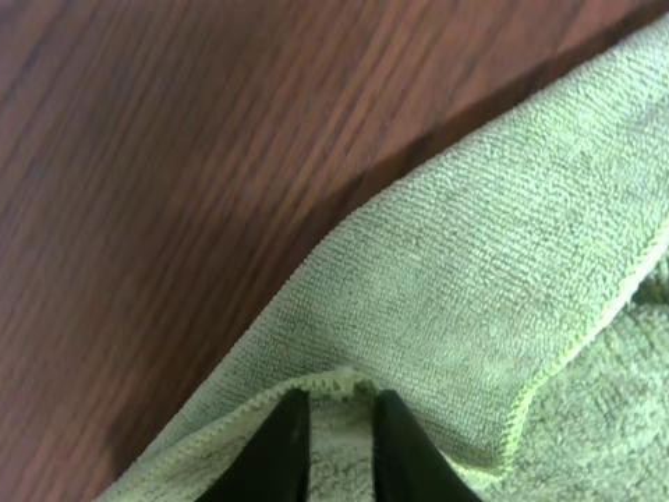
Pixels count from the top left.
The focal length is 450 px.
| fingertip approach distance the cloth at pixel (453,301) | 25 mm |
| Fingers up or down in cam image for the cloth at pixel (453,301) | Up |
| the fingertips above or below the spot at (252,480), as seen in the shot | Above |
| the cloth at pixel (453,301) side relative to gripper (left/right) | Right |
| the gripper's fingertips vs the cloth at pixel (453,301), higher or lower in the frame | Lower |
